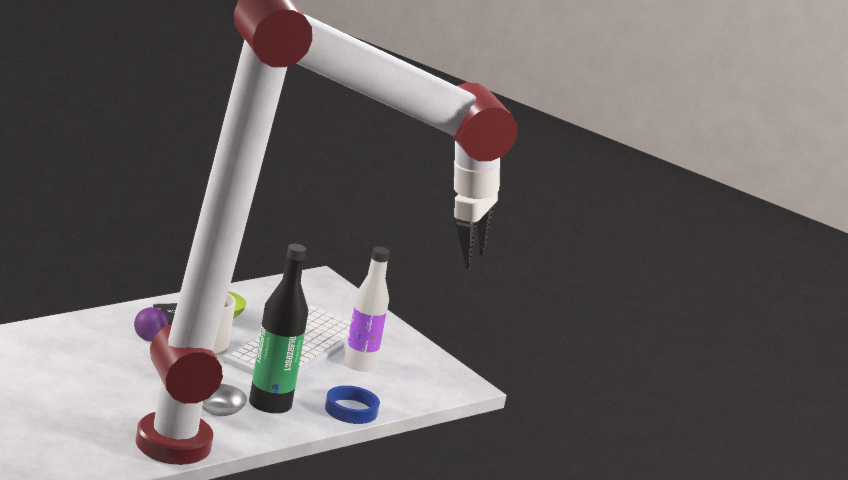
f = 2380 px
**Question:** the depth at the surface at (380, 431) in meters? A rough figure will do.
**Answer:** 4.1

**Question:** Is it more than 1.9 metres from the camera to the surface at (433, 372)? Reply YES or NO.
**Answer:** YES

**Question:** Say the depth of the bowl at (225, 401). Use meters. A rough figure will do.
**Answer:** 4.1

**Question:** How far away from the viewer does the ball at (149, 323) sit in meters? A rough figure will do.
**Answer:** 4.2

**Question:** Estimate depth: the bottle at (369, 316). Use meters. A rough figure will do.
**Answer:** 4.3

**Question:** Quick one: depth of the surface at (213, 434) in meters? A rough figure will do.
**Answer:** 3.9

